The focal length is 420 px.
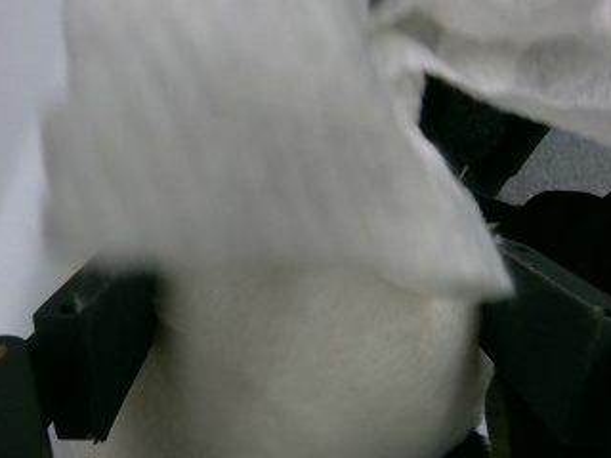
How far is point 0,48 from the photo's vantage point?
0.751 feet

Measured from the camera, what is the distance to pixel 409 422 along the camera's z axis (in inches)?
3.41

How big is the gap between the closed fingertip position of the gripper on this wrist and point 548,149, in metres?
1.33

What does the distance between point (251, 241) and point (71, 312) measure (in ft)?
0.11

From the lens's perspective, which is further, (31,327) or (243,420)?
(31,327)

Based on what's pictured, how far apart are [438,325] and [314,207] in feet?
0.11

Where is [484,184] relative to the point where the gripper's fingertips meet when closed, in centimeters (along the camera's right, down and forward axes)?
(21.4, -6.2, 40.4)

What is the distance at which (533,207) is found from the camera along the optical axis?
0.39 metres

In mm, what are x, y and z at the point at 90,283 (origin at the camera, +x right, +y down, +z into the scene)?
(-40, 10, 73)

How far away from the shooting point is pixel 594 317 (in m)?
0.07

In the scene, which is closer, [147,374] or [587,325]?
[587,325]

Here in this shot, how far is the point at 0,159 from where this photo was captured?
0.657 feet

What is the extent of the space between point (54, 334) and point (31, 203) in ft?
0.53

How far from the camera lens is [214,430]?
0.09m

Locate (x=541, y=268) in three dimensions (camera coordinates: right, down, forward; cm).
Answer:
(4.4, 0.7, 8.1)

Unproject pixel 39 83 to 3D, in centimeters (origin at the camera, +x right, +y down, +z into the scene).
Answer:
(-15.2, -8.3, 22.4)

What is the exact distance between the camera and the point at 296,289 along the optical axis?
0.08m

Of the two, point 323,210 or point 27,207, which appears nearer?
point 323,210

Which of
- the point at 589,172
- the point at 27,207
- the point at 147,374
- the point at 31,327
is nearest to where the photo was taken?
the point at 147,374

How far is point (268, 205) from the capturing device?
79 mm

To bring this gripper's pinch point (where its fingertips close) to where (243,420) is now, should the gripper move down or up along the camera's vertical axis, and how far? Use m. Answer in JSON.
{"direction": "down", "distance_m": 0.034}

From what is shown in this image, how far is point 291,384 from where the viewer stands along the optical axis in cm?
8.5

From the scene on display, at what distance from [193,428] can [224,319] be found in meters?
0.03

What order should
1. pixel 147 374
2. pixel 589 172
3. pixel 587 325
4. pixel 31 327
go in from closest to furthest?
pixel 587 325
pixel 147 374
pixel 31 327
pixel 589 172

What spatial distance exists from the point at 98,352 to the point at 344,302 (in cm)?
4.6

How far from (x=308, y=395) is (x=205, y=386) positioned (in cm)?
2.2

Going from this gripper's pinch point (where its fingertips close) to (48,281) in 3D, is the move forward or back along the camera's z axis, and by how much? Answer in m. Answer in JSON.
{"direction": "forward", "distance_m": 0.066}
